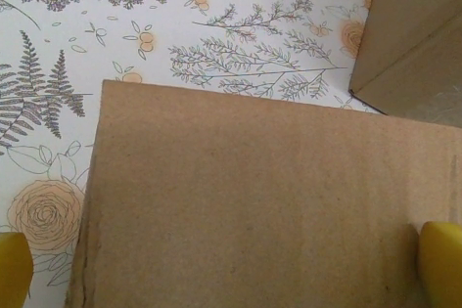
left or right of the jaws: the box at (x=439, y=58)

right

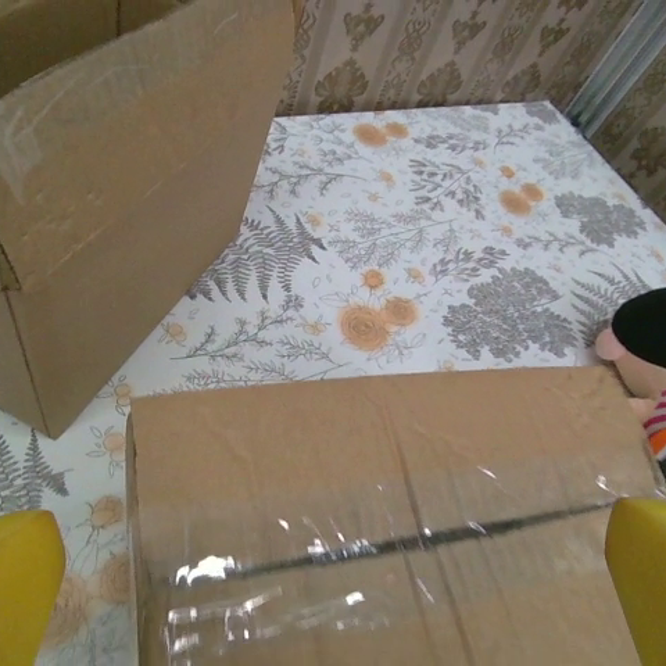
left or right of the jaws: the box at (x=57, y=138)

left

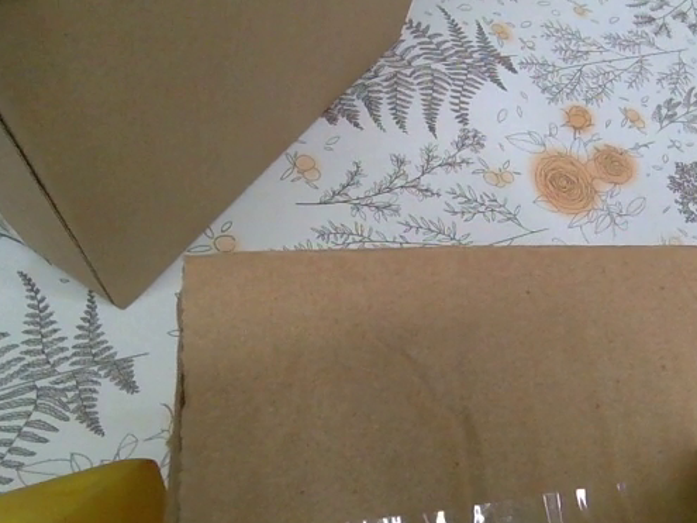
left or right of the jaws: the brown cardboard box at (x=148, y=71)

left

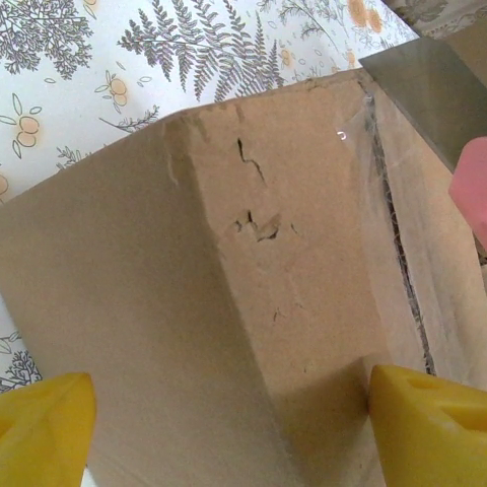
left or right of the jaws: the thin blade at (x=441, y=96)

right

